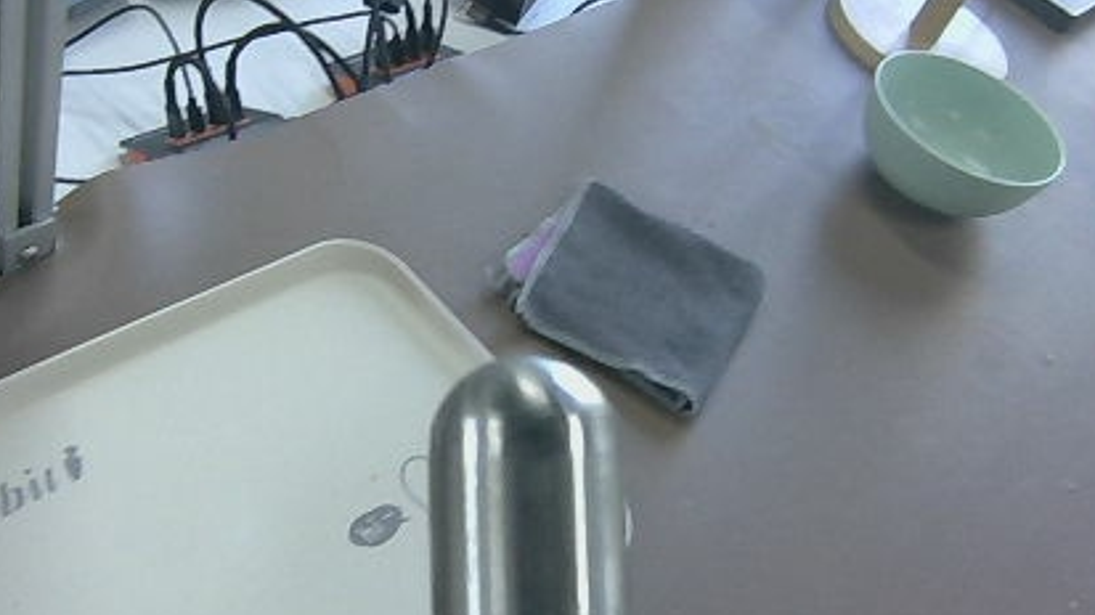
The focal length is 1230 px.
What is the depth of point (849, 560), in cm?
59.8
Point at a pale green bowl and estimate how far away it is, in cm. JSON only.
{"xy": [974, 120], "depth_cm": 85.6}
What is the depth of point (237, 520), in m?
0.522
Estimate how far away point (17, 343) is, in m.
0.555
